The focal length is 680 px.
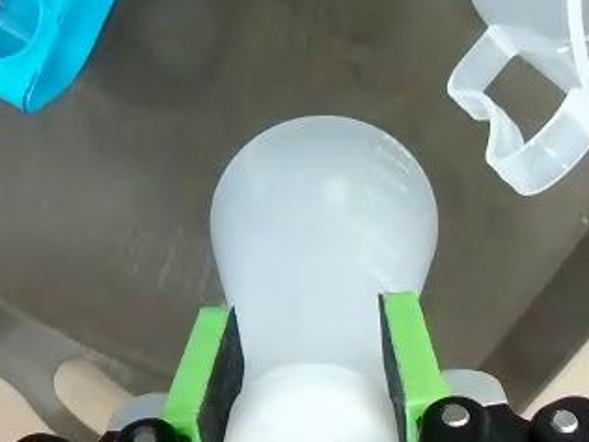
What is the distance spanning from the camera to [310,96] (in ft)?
0.805

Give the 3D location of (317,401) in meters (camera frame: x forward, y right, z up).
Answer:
(0.125, 0.005, -0.034)

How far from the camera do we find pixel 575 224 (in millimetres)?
270

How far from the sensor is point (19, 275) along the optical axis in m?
0.284

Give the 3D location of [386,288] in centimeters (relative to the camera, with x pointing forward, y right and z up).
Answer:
(17.6, 2.4, -1.8)

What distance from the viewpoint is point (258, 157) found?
0.227 metres

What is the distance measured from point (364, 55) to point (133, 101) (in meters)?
0.088

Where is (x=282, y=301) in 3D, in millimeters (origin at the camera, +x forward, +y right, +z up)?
(163, -3, -19)

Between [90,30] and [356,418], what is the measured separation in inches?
6.34

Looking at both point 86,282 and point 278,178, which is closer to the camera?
point 278,178

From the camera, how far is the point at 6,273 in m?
0.284

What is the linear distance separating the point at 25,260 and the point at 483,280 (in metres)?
0.198

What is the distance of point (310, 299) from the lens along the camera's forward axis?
162 millimetres

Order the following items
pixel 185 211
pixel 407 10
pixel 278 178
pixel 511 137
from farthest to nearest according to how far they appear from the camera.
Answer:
1. pixel 185 211
2. pixel 407 10
3. pixel 278 178
4. pixel 511 137

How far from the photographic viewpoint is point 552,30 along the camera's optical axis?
0.131 meters

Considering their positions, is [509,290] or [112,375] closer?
[509,290]

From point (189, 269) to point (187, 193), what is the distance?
0.035m

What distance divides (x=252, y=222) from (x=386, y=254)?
4.0cm

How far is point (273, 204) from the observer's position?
0.658 ft

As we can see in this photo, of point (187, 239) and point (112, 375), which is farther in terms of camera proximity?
point (112, 375)

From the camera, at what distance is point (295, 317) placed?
15.5 centimetres

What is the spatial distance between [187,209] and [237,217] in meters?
0.062

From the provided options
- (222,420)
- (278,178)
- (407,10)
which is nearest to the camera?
(222,420)
